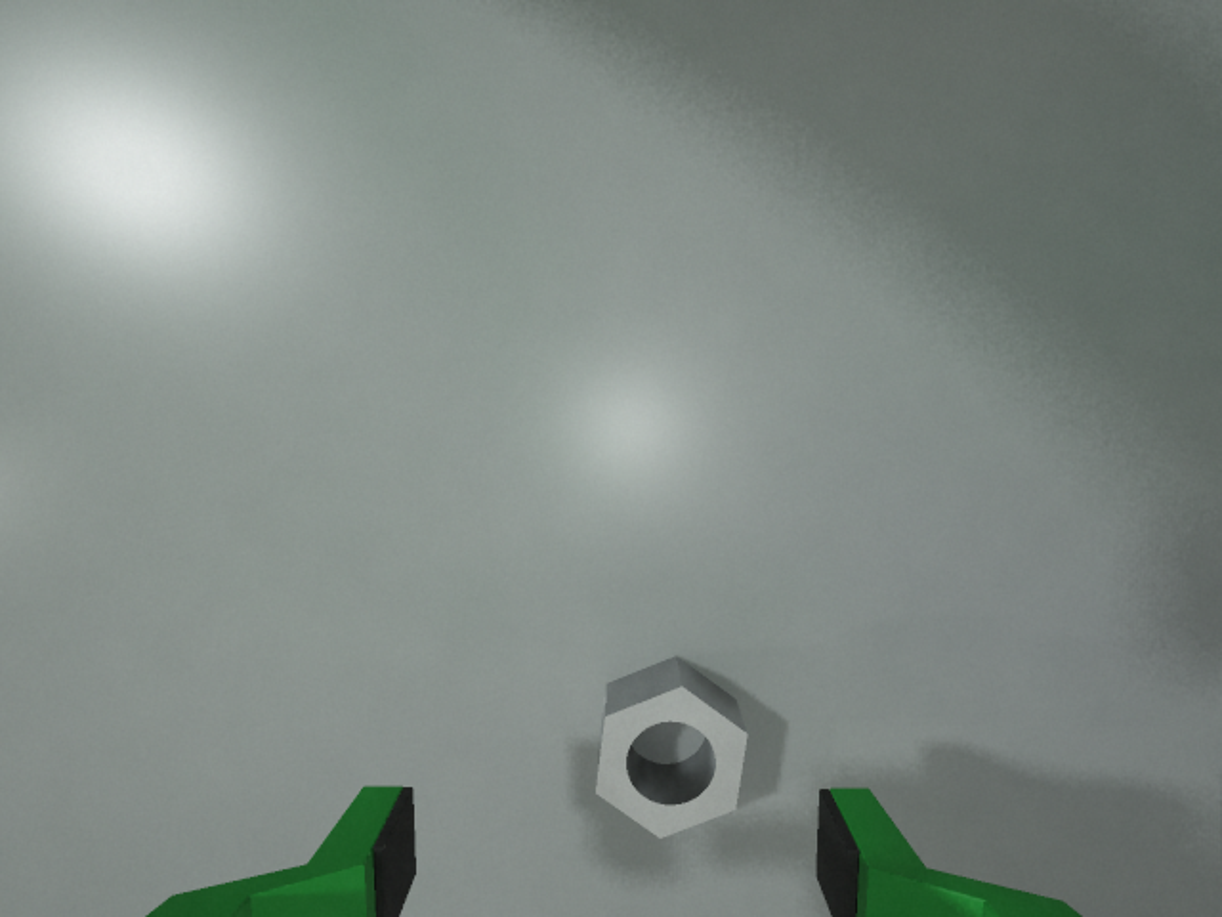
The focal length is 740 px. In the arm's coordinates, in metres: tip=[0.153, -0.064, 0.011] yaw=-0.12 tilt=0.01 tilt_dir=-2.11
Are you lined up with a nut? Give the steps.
Nut: at (676, 782)
Spot straight below the gripper: (616, 743)
Gap right in the image ≈ 0.017 m
Gap up in the image ≈ -0.017 m
Image right, in the arm's axes = (cos(yaw), sin(yaw)) = (cos(-0.12), sin(-0.12)) = (0.993, -0.120)
Image up, in the arm's axes = (-sin(yaw), cos(yaw)) = (0.120, 0.993)
Move = gap right × image right + gap up × image up = 0.017 × (0.993, -0.120) + (-0.017) × (0.120, 0.993) = (0.015, -0.019) m
Target = tip + move = (0.153, -0.064) + (0.015, -0.019) = (0.168, -0.083) m
Distance to move = √(0.015² + (-0.019)²) = 0.024 m
Lined up (within 0.02 m)? 0.024 ≥ 0.02, so no
